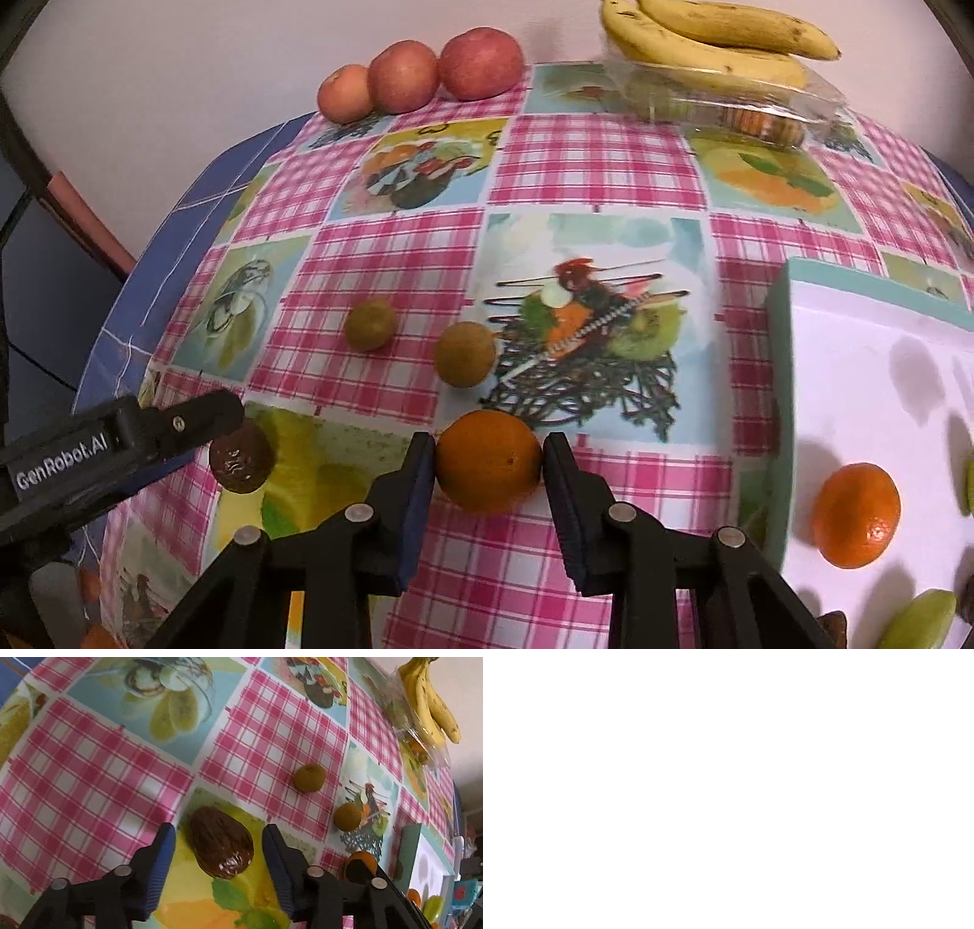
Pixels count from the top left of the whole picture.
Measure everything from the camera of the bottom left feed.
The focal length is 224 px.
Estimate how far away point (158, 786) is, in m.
0.141
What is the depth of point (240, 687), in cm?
18.7
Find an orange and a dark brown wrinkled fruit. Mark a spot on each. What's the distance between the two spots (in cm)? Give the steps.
Orange: pixel (363, 856), depth ≈ 14.5 cm
Dark brown wrinkled fruit: pixel (222, 848), depth ≈ 11.3 cm
Offset across the image ≈ 12.2 cm
Depth offset = 14.5 - 11.3 = 3.2 cm
Total distance = √(offset across the image² + depth offset²) = √(12.2² + 3.2²) = 12.6 cm
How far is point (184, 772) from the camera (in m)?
0.149
